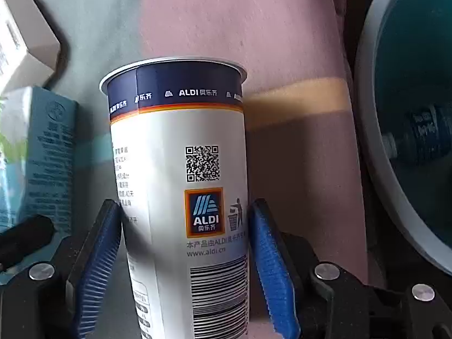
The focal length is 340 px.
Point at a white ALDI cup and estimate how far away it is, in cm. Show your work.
Pixel: (176, 111)
Edge pixels: (123, 213), (247, 212)
Span in pixels = √((247 - 123)² + (213 - 212)²) = 124 px
Real span ≈ 4.2 cm
Depth = focal length · real span / span in pixels = 340 · 4.2 / 124 = 11.5 cm
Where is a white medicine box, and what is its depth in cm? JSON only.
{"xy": [12, 47], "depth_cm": 21.6}
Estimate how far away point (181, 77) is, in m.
0.11
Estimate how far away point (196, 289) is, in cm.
9.9
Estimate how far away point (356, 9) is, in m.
0.64
